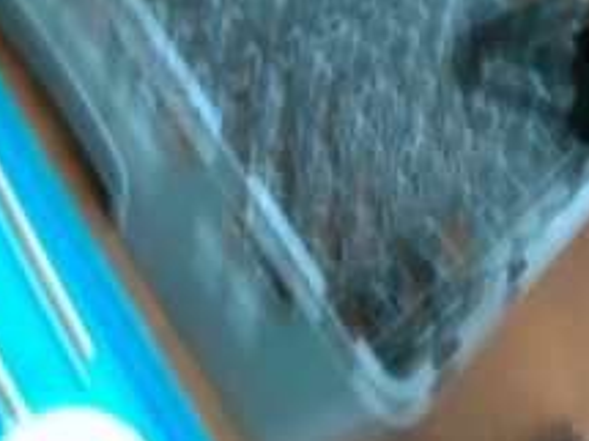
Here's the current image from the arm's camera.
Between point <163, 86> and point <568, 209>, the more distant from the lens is point <568, 209>.
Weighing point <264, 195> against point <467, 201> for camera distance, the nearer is point <264, 195>.
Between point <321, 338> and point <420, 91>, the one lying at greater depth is point <420, 91>.
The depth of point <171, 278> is 49 centimeters.
